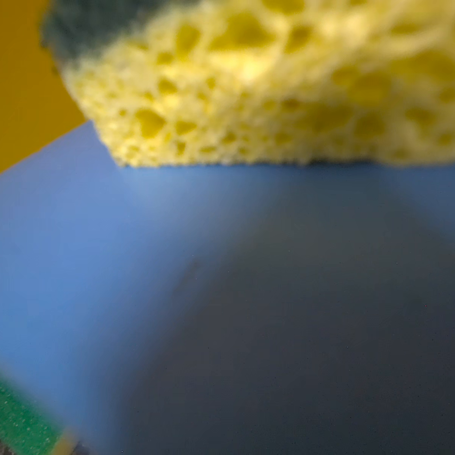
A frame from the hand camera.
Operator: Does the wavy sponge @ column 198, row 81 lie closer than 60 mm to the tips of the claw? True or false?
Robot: False
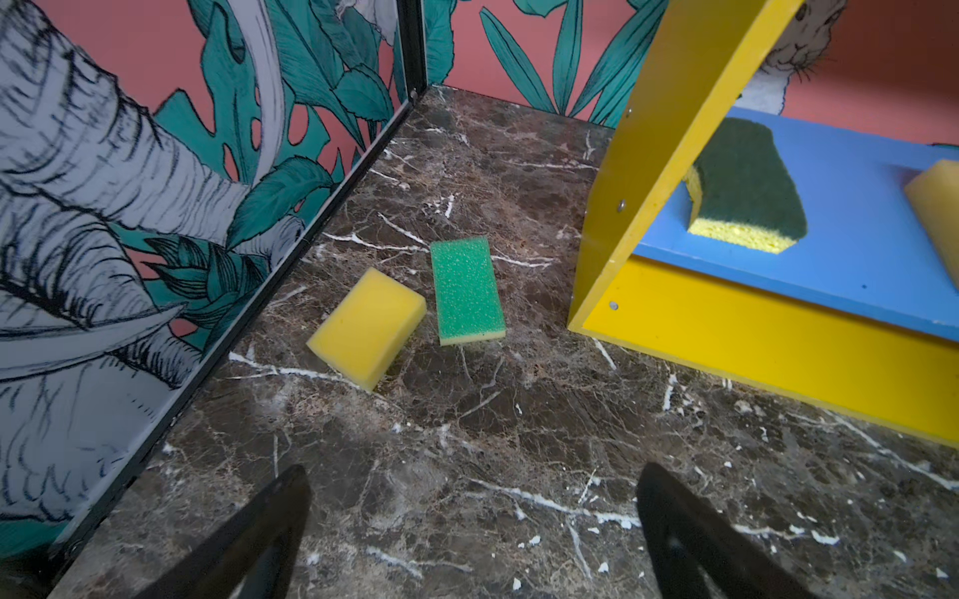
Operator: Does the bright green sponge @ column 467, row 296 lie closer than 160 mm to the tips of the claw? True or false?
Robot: False
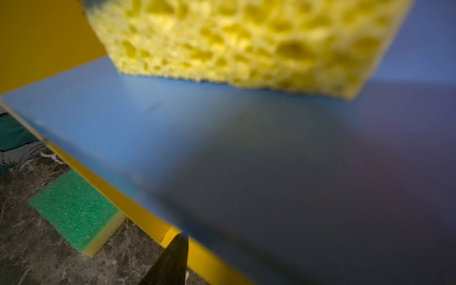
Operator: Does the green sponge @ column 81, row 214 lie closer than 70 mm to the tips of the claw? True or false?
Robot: False
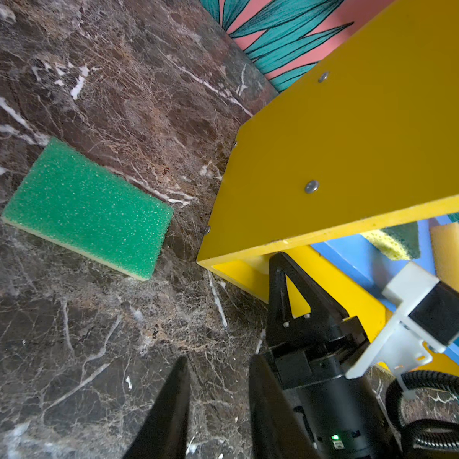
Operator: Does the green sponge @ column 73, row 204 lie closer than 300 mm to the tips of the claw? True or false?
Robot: True
